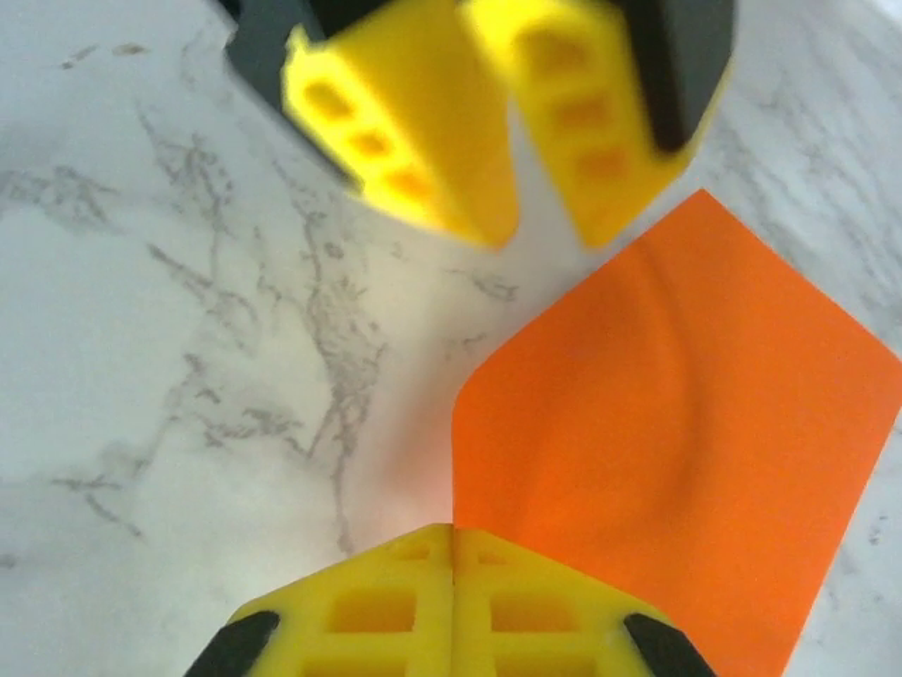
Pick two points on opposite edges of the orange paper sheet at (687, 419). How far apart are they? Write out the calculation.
Actual span ≈ 10.9 cm
Edge pixels: (526, 327), (850, 513)
Apparent span = √((850 - 526)² + (513 - 327)²) = 374 px
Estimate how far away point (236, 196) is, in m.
0.137
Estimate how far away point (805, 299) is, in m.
0.197
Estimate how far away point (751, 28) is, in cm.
30.5
